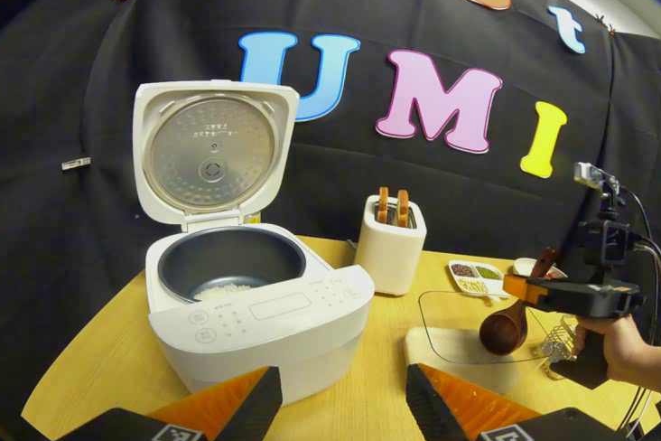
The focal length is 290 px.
Give an estimate of the distance between the white toaster near (391, 248) and the white rice cooker near (263, 329). Report lengths in cm.
35.1 centimeters.
I'm about to grab the white toaster near (391, 248). How wide is it? Report lengths in cm.
12.0 centimeters.
Depth reading at the white rice cooker near (263, 329)? Report lengths in cm.
21.0 centimeters.
